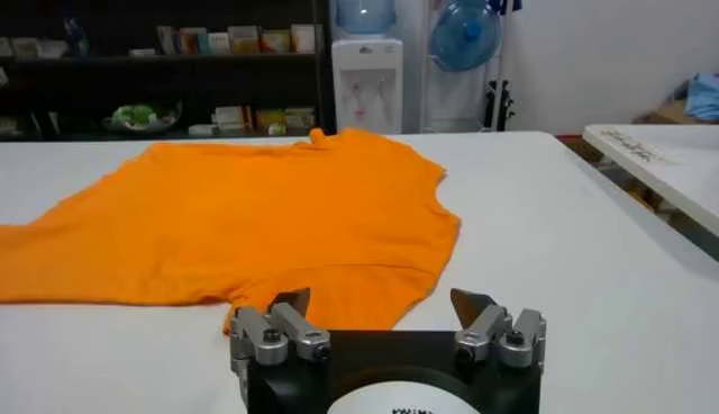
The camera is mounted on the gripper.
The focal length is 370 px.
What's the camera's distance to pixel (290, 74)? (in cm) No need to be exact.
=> 193 cm.
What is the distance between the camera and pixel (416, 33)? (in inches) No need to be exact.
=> Maybe 72 in.
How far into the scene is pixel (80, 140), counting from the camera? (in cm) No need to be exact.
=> 186 cm from the camera.
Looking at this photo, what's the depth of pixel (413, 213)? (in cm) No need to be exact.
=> Depth: 46 cm.
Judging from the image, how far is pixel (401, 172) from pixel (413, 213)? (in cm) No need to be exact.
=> Close to 12 cm.
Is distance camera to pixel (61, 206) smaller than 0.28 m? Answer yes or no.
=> no
